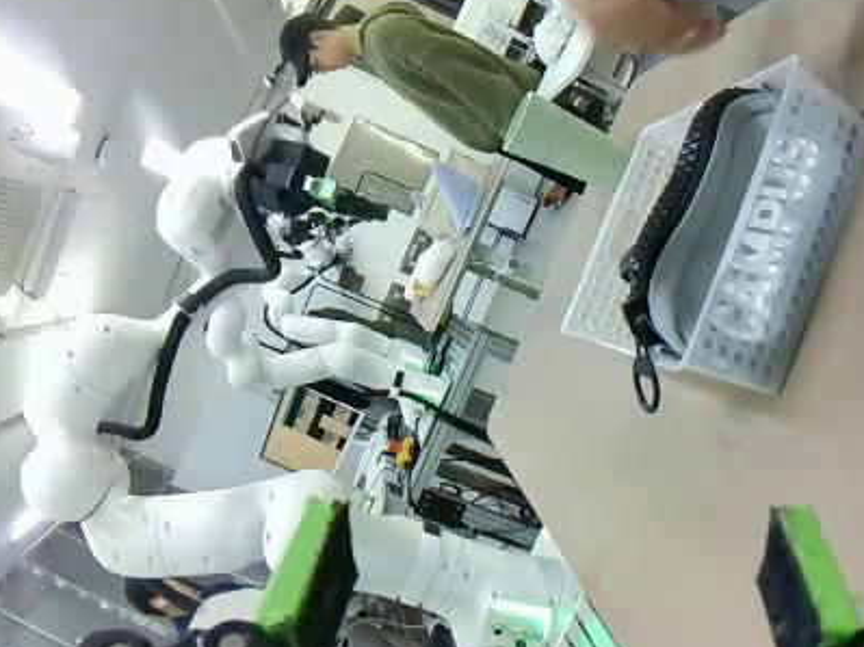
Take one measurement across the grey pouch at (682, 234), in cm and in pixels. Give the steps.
Real size ≈ 18.5 cm
Opposite edges: (634, 352), (741, 90)
Size in the image = √((741 - 634)² + (352 - 90)²) = 283 px
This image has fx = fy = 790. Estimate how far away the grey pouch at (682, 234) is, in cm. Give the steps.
Distance = focal length · real size / size in the image = 790 · 18.5 / 283 = 51.6 cm
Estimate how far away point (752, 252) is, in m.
0.461
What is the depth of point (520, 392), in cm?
105.9
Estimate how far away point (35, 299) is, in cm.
283.5
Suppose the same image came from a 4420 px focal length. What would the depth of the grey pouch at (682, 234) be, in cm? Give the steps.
Distance = focal length · real size / size in the image = 4420 · 18.5 / 283 = 288.9 cm
